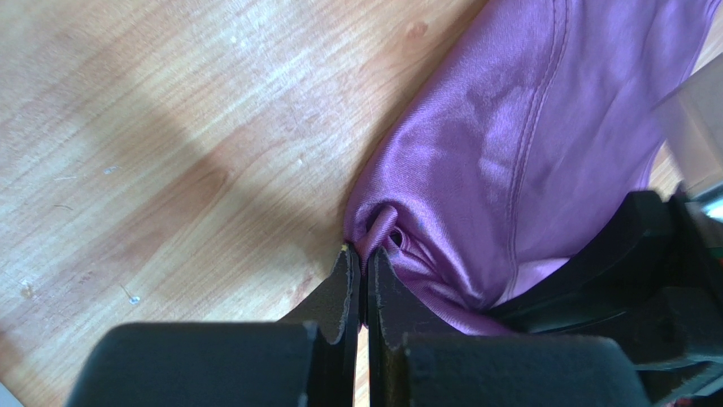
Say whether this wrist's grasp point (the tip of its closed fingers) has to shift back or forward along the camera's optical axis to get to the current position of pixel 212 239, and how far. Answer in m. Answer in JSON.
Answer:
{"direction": "back", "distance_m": 0.025}

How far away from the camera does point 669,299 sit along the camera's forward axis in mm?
117

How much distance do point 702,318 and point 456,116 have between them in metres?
0.10

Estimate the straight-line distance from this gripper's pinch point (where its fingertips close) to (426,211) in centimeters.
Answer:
3.3

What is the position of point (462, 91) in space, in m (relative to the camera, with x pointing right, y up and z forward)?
(0.038, 0.046, 0.146)

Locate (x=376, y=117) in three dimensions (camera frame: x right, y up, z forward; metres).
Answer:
(0.004, 0.033, 0.137)

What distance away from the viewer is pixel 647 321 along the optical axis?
126 millimetres

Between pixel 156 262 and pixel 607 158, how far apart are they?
248mm

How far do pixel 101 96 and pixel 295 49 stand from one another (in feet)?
0.18

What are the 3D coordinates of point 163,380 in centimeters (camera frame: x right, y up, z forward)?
(-1.7, -1.4, 3.0)

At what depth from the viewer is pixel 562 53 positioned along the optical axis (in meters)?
0.17

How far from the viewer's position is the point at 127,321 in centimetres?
12.1

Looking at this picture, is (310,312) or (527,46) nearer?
(310,312)

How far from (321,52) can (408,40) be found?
3.4 cm

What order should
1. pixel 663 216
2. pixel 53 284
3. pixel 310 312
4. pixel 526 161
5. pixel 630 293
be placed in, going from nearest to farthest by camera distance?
pixel 310 312 < pixel 53 284 < pixel 663 216 < pixel 630 293 < pixel 526 161

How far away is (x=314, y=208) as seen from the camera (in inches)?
5.50

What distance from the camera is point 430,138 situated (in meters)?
0.15

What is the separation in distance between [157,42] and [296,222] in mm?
71

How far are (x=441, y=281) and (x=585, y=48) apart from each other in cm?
13.4

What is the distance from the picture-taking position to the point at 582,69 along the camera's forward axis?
0.18m

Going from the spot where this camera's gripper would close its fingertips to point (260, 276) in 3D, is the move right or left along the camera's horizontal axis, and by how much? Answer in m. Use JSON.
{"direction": "left", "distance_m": 0.040}

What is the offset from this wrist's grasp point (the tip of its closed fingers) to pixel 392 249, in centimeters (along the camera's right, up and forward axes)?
(1.1, 0.1, 0.5)

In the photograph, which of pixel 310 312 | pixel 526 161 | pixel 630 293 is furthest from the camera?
pixel 526 161

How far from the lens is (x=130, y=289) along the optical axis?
11.7cm

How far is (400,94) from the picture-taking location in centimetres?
13.8

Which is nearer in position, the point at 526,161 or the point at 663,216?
the point at 663,216

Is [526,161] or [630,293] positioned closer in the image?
[630,293]
